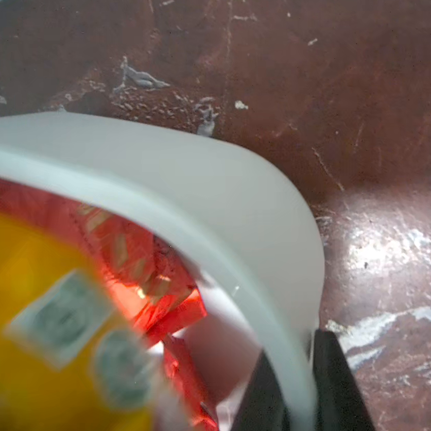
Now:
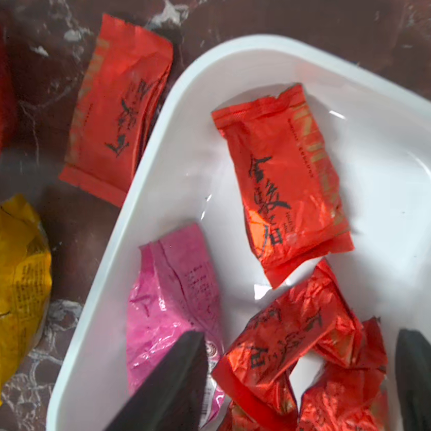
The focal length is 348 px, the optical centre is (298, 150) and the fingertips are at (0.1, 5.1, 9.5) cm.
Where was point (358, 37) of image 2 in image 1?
[107, 23]
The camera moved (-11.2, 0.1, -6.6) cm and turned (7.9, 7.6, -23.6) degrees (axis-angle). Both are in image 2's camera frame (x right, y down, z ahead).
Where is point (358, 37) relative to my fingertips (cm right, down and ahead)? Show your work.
Same point in image 1: (107, 23)
Lens distortion: small
With the camera's turn undone = (107, 23) rotated by (-7.9, -7.6, 23.6) degrees = (117, -8)
Parallax in x = 117 - 358 = -241 px
Pixels from centre = 117 - 298 = -181 px
Depth = (focal length · move right - pixels from centre · move ahead) / parallax = (348 · (-11.2) - (-181) · (-6.6)) / (-241) = (-3897.6 - 1194.6) / (-241) = -5092.2 / (-241) = 21.1 cm
Right of the camera ≈ 3.6 cm
Down from the camera ≈ -6.4 cm
Offset = (right, down, depth) - fingertips = (3.6, -6.4, 21.1) - (0.1, 5.1, 9.5) = (3.5, -11.5, 11.6) cm
Between the fingers? no
